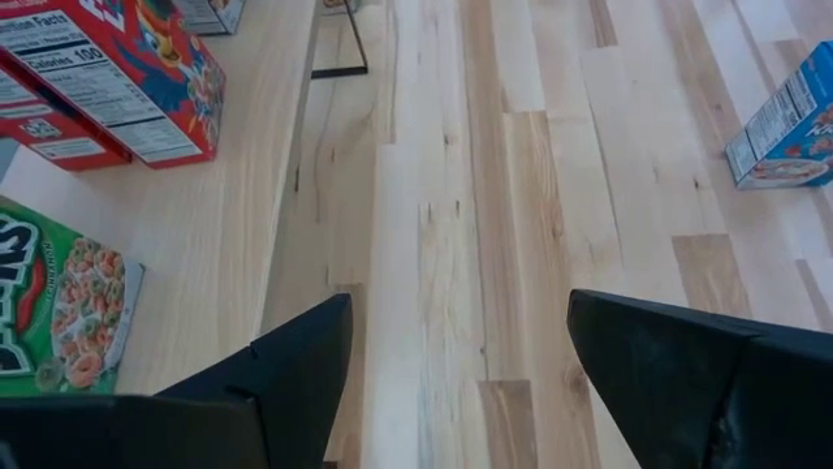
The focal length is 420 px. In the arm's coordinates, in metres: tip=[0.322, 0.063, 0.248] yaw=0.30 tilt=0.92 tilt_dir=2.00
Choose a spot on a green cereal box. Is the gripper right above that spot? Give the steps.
Green cereal box: pixel (70, 282)
Going straight down, the gripper lands at: (489, 436)
Offset right in the image ~ -0.175 m
Offset up in the image ~ 0.040 m
Image right, in the arm's axes = (cos(yaw), sin(yaw)) = (cos(0.30), sin(0.30)) = (0.955, 0.296)
Image up, in the arm's axes = (-sin(yaw), cos(yaw)) = (-0.296, 0.955)
Move = offset right * image right + offset up * image up = -0.175 * (0.955, 0.296) + 0.040 * (-0.296, 0.955) = (-0.179, -0.014) m
Goal = tip + move = (0.322, 0.063) + (-0.179, -0.014) = (0.143, 0.049) m
Length of the move = sqrt((-0.179)**2 + (-0.014)**2) = 0.180 m
Lined up (within 0.02 m)? 0.180 >= 0.02, so no
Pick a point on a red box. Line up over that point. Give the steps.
Red box: pixel (108, 50)
Going straight down, the gripper lands at: (489, 436)
Offset right in the image ~ -0.148 m
Offset up in the image ~ 0.127 m
Image right, in the arm's axes = (cos(yaw), sin(yaw)) = (cos(0.30), sin(0.30)) = (0.955, 0.296)
Image up, in the arm's axes = (-sin(yaw), cos(yaw)) = (-0.296, 0.955)
Move = offset right * image right + offset up * image up = -0.148 * (0.955, 0.296) + 0.127 * (-0.296, 0.955) = (-0.179, 0.077) m
Goal = tip + move = (0.322, 0.063) + (-0.179, 0.077) = (0.143, 0.140) m
Length of the move = sqrt((-0.179)**2 + 0.077**2) = 0.195 m
Lined up before moving (within 0.02 m)? 0.195 >= 0.02, so no
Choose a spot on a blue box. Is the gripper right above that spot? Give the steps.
Blue box: pixel (778, 154)
Going straight down, the gripper lands at: (489, 436)
Offset right in the image ~ 0.243 m
Offset up in the image ~ 0.187 m
Image right, in the arm's axes = (cos(yaw), sin(yaw)) = (cos(0.30), sin(0.30)) = (0.955, 0.296)
Image up, in the arm's axes = (-sin(yaw), cos(yaw)) = (-0.296, 0.955)
Move = offset right * image right + offset up * image up = 0.243 * (0.955, 0.296) + 0.187 * (-0.296, 0.955) = (0.177, 0.251) m
Goal = tip + move = (0.322, 0.063) + (0.177, 0.251) = (0.499, 0.314) m
Length of the move = sqrt(0.177**2 + 0.251**2) = 0.307 m
Lined up (within 0.02 m)? 0.307 >= 0.02, so no
